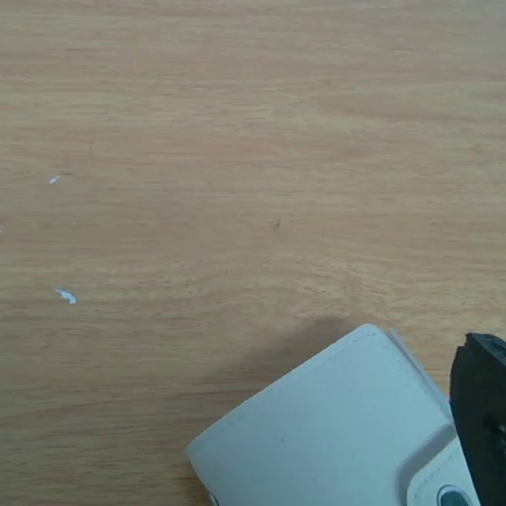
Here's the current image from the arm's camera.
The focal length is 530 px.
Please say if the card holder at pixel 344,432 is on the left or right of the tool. Right
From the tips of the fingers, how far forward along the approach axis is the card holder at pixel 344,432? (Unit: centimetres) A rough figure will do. ~4 cm
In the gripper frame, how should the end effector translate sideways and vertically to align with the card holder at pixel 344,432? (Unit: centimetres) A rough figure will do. 4 cm right, 6 cm down
